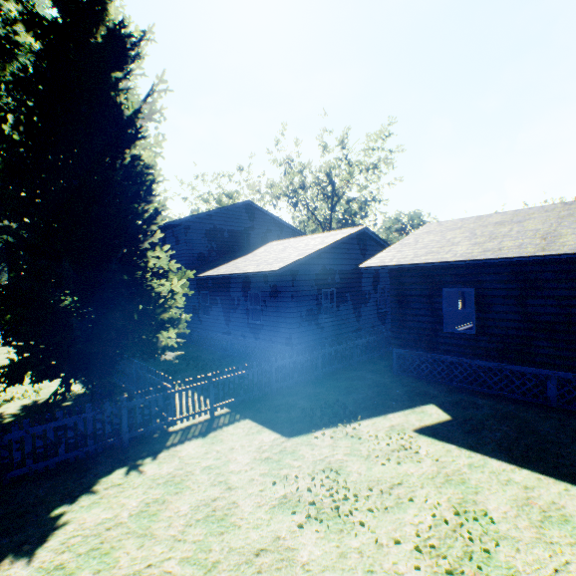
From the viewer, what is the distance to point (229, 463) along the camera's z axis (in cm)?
708

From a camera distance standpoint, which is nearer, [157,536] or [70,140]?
[157,536]

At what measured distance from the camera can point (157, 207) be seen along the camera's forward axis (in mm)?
11875

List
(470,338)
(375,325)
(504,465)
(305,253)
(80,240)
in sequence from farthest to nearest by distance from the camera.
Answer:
(375,325) → (305,253) → (470,338) → (80,240) → (504,465)

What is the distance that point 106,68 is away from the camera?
10066mm

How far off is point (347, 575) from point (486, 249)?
31.6 ft

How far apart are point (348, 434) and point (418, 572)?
12.8 ft

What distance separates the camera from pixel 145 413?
834cm

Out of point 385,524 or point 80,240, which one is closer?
point 385,524

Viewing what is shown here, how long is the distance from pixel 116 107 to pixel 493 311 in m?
14.2

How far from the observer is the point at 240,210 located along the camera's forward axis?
79.8ft

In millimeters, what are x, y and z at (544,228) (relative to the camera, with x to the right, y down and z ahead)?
(8378, -1937, 10756)

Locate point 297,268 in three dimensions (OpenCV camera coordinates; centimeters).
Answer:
(39, -86, 1430)

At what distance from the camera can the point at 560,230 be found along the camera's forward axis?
10120 mm

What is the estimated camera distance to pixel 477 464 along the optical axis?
22.5 feet

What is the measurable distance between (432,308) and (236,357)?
1007 centimetres

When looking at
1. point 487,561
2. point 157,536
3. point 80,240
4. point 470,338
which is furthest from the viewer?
point 470,338

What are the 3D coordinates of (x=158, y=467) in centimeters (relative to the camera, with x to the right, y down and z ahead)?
(-289, 402, 697)

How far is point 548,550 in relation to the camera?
472 centimetres

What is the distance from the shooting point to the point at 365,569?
444cm

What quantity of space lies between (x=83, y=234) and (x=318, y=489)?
1035 centimetres

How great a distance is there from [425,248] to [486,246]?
7.43 ft

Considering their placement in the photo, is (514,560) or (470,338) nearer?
(514,560)
